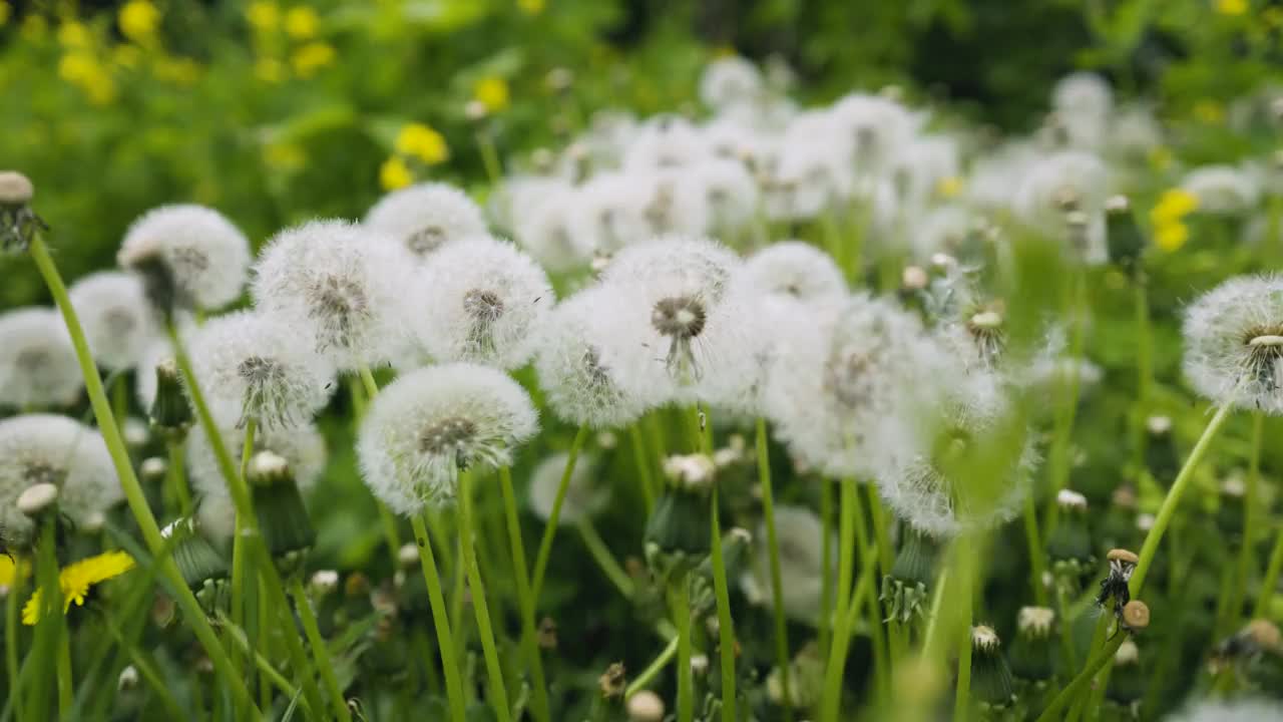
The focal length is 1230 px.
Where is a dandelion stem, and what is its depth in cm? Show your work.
Pixel: (129, 476)
Edge pixels: (33, 238), (257, 716)
Size in pixels = sqrt((257 - 33)**2 + (716 - 238)**2) = 528 px
True size ~ 13.1 cm
Distance from the camera = focal length * true size / size in pixels = 1230 * 13.1 / 528 = 30.5 cm
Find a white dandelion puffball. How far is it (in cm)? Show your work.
Pixel: (846, 382)
Edge pixels: (801, 460), (892, 302)
Size in pixels = sqrt((892 - 801)**2 + (460 - 302)**2) = 182 px
True size ~ 4.2 cm
Distance from the camera = focal length * true size / size in pixels = 1230 * 4.2 / 182 = 28.4 cm
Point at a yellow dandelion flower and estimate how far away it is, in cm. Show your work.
Pixel: (81, 581)
Edge pixels: (22, 616), (127, 554)
Size in pixels = sqrt((127 - 22)**2 + (616 - 554)**2) = 122 px
True size ~ 3.4 cm
Distance from the camera = focal length * true size / size in pixels = 1230 * 3.4 / 122 = 34.3 cm
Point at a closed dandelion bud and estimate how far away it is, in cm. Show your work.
Pixel: (279, 506)
Edge pixels: (261, 451), (296, 559)
Size in pixels = sqrt((296 - 261)**2 + (559 - 451)**2) = 114 px
True size ~ 2.8 cm
Distance from the camera = focal length * true size / size in pixels = 1230 * 2.8 / 114 = 30.2 cm
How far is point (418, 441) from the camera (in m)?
0.309
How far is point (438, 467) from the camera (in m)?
0.310
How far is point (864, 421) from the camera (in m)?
0.282
